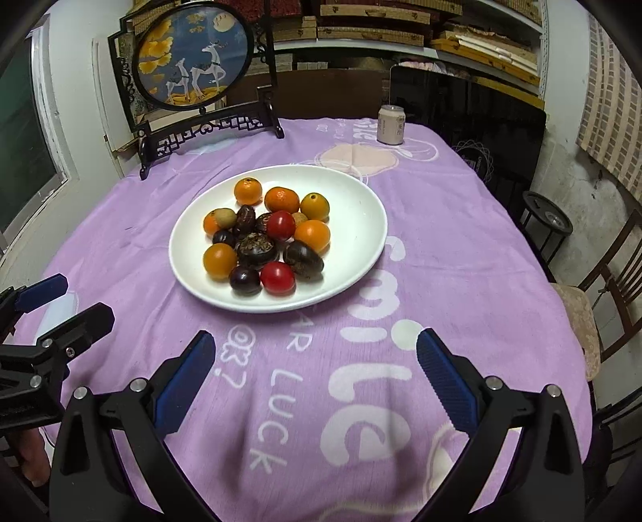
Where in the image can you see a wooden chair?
(617,302)

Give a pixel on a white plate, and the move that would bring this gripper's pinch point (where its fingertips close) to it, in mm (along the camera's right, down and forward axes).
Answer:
(363,209), offset (56, -102, 169)

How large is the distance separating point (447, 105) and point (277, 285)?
4.030 ft

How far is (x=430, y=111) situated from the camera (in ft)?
3.09

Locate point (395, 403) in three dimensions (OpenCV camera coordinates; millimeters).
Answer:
(60, 109, 162)

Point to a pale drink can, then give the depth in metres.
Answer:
(391,125), 0.478 metres

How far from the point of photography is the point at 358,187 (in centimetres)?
31.4

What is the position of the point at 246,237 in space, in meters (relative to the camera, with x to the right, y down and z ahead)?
(-0.073, -0.026, 0.244)

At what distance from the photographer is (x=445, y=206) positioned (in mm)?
328

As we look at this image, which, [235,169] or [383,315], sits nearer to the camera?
[383,315]

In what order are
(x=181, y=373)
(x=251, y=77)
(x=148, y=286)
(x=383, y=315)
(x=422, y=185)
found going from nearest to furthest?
(x=181, y=373), (x=383, y=315), (x=148, y=286), (x=422, y=185), (x=251, y=77)

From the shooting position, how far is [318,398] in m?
0.17

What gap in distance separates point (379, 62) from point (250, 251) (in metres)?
1.28

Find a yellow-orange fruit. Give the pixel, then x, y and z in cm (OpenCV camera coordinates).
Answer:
(220, 260), at (-9.5, -0.2, 22.7)

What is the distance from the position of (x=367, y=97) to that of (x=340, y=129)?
25.68 inches

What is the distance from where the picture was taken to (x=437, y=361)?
3.39 inches

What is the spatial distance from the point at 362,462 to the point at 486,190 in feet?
1.47

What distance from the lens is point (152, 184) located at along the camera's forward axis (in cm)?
44.6

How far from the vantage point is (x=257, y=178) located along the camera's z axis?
1.160 ft

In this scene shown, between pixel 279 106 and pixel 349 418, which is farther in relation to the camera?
pixel 279 106

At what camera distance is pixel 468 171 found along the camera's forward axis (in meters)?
0.41
